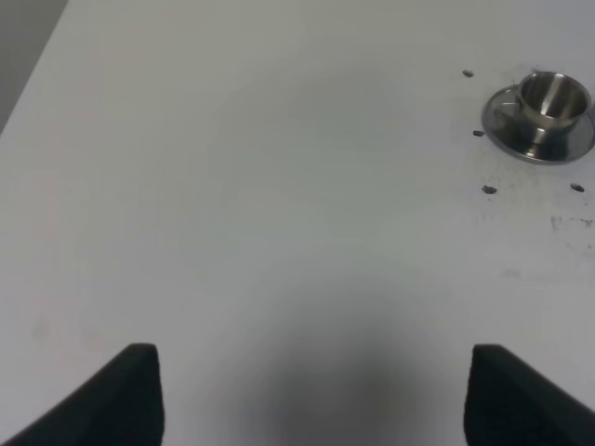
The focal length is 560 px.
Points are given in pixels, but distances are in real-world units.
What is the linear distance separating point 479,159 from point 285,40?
0.226 m

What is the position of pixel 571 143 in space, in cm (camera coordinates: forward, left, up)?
(47.7, -22.5, 7.0)

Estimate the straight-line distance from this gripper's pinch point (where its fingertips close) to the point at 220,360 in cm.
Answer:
26.8

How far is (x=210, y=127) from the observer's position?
49.6 cm

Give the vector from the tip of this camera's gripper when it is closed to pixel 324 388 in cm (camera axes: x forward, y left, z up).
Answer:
(24.5, -1.1, -7.6)

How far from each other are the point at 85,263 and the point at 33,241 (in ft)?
0.154

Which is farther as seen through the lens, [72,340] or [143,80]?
[143,80]

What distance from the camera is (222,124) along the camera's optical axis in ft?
1.634

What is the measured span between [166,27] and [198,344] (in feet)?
1.128

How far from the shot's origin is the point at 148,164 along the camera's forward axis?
471 mm

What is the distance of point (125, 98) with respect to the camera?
20.22 inches

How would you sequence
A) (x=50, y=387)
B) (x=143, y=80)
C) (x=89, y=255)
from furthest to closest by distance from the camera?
(x=143, y=80) → (x=89, y=255) → (x=50, y=387)

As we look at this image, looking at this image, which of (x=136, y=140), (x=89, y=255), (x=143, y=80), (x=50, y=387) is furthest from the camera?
(x=143, y=80)

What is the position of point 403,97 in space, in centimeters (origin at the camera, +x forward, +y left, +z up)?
(52.1, -9.3, 11.9)

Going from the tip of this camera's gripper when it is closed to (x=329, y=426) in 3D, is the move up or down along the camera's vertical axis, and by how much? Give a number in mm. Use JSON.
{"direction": "down", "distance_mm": 95}

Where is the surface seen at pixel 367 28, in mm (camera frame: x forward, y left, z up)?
(575, -66, 201)

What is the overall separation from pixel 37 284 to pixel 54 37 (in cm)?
27.9

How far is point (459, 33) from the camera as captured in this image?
22.52 inches

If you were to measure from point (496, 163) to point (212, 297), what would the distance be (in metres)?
0.262

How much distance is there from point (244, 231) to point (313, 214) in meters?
0.056

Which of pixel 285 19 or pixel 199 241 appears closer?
pixel 199 241

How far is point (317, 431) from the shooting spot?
354 mm

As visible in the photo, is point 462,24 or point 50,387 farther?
point 462,24

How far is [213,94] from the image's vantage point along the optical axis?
1.702ft

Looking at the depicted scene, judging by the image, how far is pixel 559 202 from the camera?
1.496 feet

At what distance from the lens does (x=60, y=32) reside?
566mm

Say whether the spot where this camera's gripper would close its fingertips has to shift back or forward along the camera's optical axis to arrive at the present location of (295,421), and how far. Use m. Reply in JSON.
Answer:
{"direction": "forward", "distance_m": 0.233}
